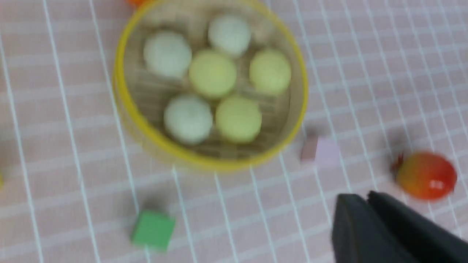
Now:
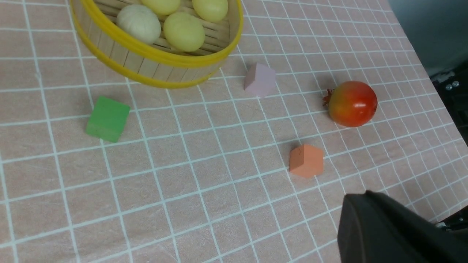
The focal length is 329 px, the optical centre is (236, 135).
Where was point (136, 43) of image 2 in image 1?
[184, 155]
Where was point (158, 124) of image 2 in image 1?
[204, 217]
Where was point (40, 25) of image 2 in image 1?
[81, 116]
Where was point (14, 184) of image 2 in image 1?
out of view
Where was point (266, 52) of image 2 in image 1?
[330, 107]
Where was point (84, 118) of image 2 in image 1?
[128, 223]
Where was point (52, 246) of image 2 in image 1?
out of view
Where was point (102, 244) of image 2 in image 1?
out of view
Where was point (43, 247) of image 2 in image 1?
out of view
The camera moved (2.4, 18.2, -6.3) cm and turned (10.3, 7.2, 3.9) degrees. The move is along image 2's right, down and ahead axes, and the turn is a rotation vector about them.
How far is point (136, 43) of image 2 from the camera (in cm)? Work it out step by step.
In image 1: (184, 155)
Lens distortion: small
Without the rotation = (184, 155) rotated by (-10.3, -7.2, -3.9) degrees = (142, 222)
Disparity in y = 222 - 43 = 179 px
Pixels from centre = 222 - 135 = 87 px
Depth = (focal length · move down - pixels from centre · move ahead) / disparity = (329 · 18.2 - 87 · (-6.3)) / 179 = (5987.8 - (-548.1)) / 179 = 6535.9 / 179 = 36.5 cm
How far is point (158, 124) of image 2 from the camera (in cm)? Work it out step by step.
In image 1: (204, 217)
Lens distortion: small
Without the rotation = (204, 217) rotated by (-10.3, -7.2, -3.9) degrees = (166, 290)
Disparity in y = 290 - 124 = 166 px
Pixels from centre = 290 - 135 = 155 px
Depth = (focal length · move down - pixels from centre · move ahead) / disparity = (329 · 18.2 - 155 · (-6.3)) / 166 = (5987.8 - (-976.5)) / 166 = 6964.3 / 166 = 42.0 cm
